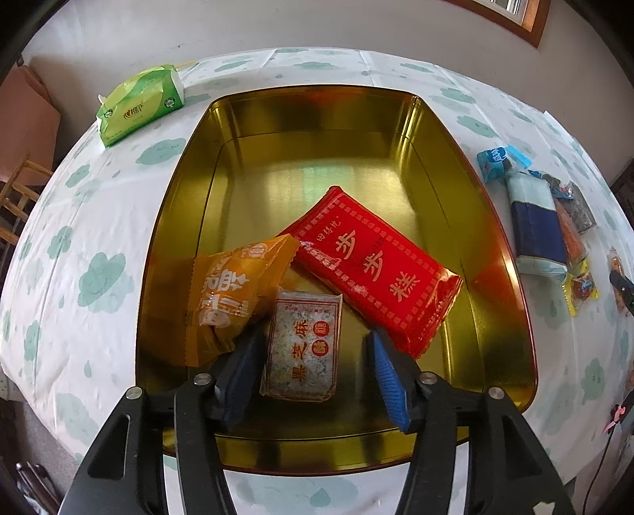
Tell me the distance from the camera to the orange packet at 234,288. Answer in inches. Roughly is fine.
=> 4 inches
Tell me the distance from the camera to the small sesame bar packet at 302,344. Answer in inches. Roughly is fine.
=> 4 inches
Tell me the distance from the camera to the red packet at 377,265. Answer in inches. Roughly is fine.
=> 5 inches
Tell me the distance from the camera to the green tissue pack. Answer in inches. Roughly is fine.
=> 8 inches
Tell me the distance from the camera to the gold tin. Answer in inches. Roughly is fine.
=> 4 inches
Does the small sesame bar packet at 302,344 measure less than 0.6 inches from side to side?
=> No
